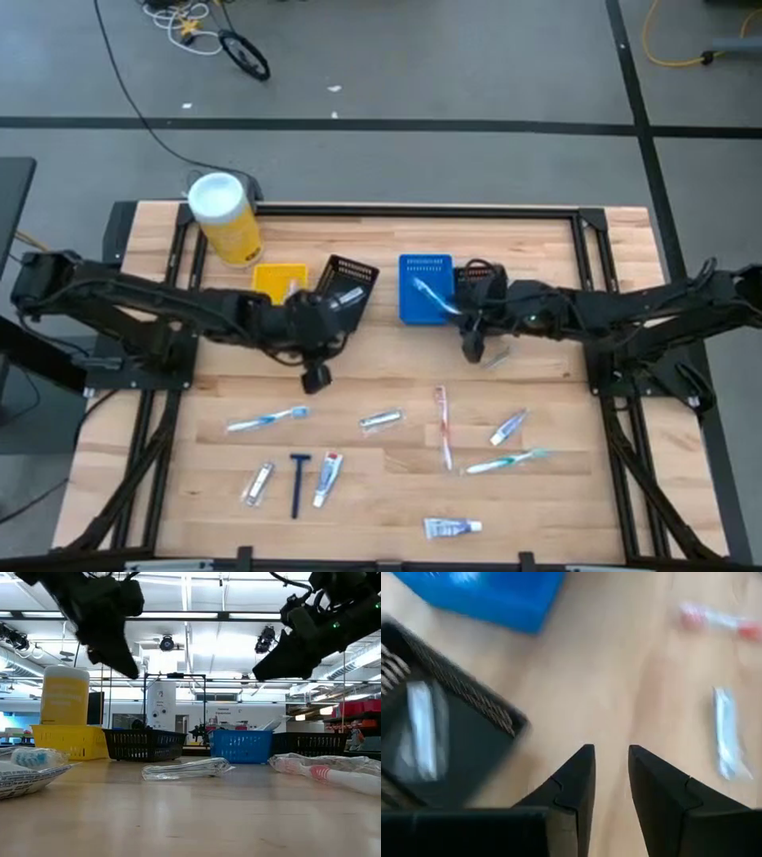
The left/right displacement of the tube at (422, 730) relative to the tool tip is 15.1cm to the left.
